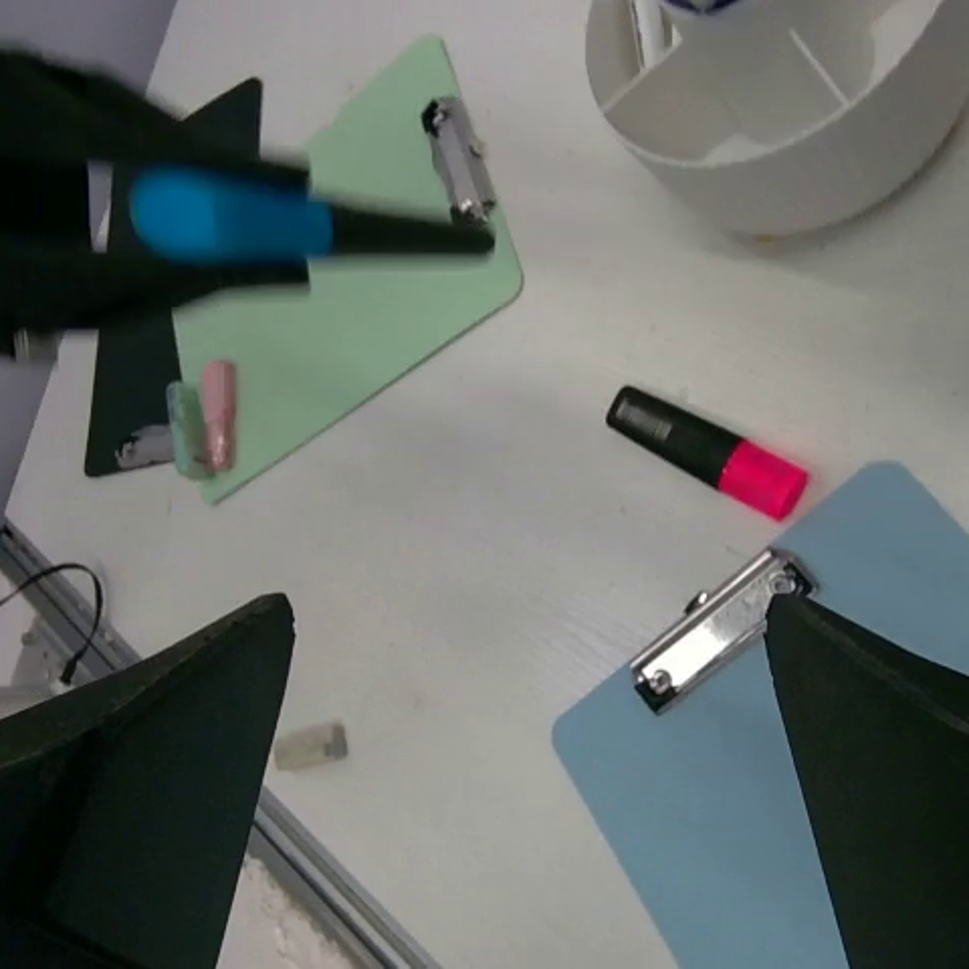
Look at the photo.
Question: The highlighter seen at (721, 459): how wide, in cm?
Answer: The highlighter seen at (721, 459) has a width of 2.5 cm.

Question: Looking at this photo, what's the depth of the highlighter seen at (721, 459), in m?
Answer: From the lens, the highlighter seen at (721, 459) is about 0.361 m away.

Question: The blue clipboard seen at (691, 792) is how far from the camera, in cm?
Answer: From the viewpoint of this photo, the blue clipboard seen at (691, 792) is 36.5 cm away.

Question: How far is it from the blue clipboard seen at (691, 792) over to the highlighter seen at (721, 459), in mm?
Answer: Measured point to point, the blue clipboard seen at (691, 792) and the highlighter seen at (721, 459) are 154 mm apart.

